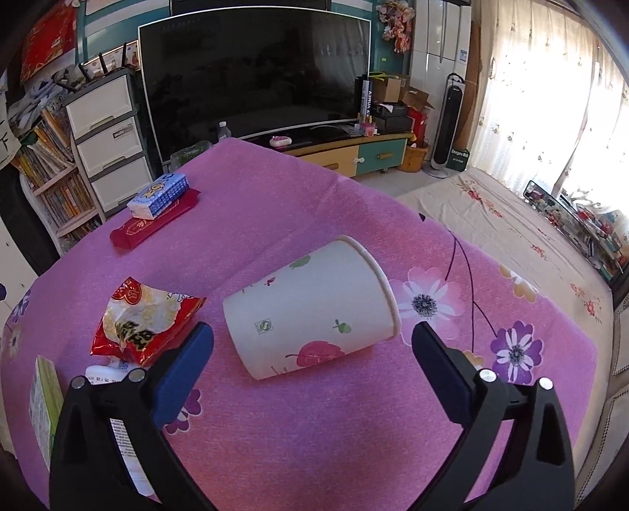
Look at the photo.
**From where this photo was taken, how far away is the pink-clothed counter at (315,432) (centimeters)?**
11.9 cm

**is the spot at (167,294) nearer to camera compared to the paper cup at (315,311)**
No

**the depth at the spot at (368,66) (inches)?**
52.6 in

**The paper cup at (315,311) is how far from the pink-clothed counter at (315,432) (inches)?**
3.2 in

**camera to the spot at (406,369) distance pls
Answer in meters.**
0.145 m

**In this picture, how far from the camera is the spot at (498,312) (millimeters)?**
159 mm

